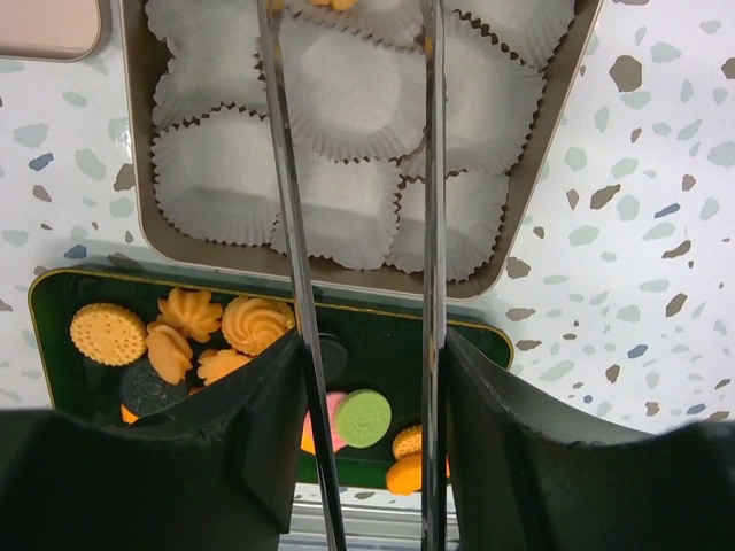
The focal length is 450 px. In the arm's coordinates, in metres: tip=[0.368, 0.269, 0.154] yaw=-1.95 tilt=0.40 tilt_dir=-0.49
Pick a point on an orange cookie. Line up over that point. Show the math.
Orange cookie: pixel (254, 321)
Going straight down, the gripper lands at: (364, 210)
Gap right in the image ≈ -0.070 m
Gap up in the image ≈ -0.065 m
Image right, in the arm's axes = (cos(yaw), sin(yaw)) = (cos(-1.95), sin(-1.95)) = (-0.370, -0.929)
Image up, in the arm's axes = (-sin(yaw), cos(yaw)) = (0.929, -0.370)
Move = gap right × image right + gap up × image up = -0.070 × (-0.370, -0.929) + (-0.065) × (0.929, -0.370) = (-0.034, 0.089) m
Goal = tip + move = (0.368, 0.269) + (-0.034, 0.089) = (0.334, 0.358) m
Length of the move = √((-0.034)² + 0.089²) = 0.095 m
Lined up before moving (within 0.02 m)? 0.095 ≥ 0.02, so no
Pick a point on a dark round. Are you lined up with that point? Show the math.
Dark round: pixel (146, 395)
Going straight down, the gripper lands at: (364, 210)
Gap right in the image ≈ -0.152 m
Gap up in the image ≈ -0.124 m
Image right, in the arm's axes = (cos(yaw), sin(yaw)) = (cos(-1.95), sin(-1.95)) = (-0.370, -0.929)
Image up, in the arm's axes = (-sin(yaw), cos(yaw)) = (0.929, -0.370)
Move = gap right × image right + gap up × image up = -0.152 × (-0.370, -0.929) + (-0.124) × (0.929, -0.370) = (-0.059, 0.187) m
Goal = tip + move = (0.368, 0.269) + (-0.059, 0.187) = (0.309, 0.456) m
Length of the move = √((-0.059)² + 0.187²) = 0.196 m
Lined up (within 0.02 m)? 0.196 ≥ 0.02, so no
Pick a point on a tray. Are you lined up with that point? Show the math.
Tray: pixel (381, 339)
Going straight down, the gripper lands at: (364, 210)
Gap right in the image ≈ 0.011 m
Gap up in the image ≈ -0.100 m
Image right, in the arm's axes = (cos(yaw), sin(yaw)) = (cos(-1.95), sin(-1.95)) = (-0.370, -0.929)
Image up, in the arm's axes = (-sin(yaw), cos(yaw)) = (0.929, -0.370)
Move = gap right × image right + gap up × image up = 0.011 × (-0.370, -0.929) + (-0.100) × (0.929, -0.370) = (-0.097, 0.027) m
Goal = tip + move = (0.368, 0.269) + (-0.097, 0.027) = (0.271, 0.296) m
Length of the move = √((-0.097)² + 0.027²) = 0.101 m
Lined up (within 0.02 m)? 0.101 ≥ 0.02, so no
